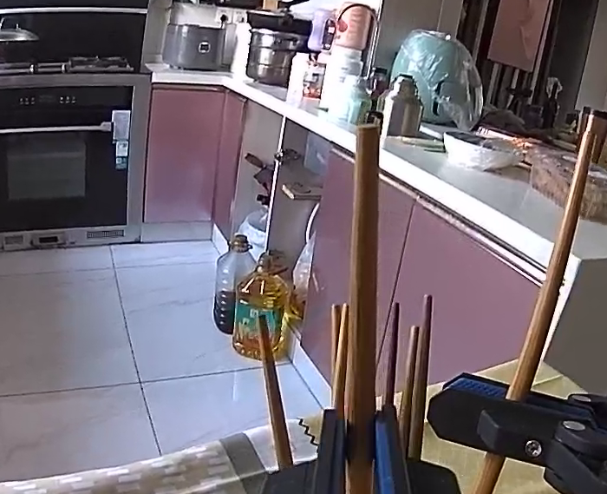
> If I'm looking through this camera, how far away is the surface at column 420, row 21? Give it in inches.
70.5 inches
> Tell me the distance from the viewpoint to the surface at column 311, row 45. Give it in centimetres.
195.5 centimetres
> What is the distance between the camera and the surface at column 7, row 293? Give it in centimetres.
186.9 centimetres
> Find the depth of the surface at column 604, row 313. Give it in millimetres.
771 millimetres
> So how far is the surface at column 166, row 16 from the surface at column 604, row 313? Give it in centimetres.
246.9 centimetres
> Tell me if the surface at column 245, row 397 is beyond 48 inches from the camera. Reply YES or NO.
YES
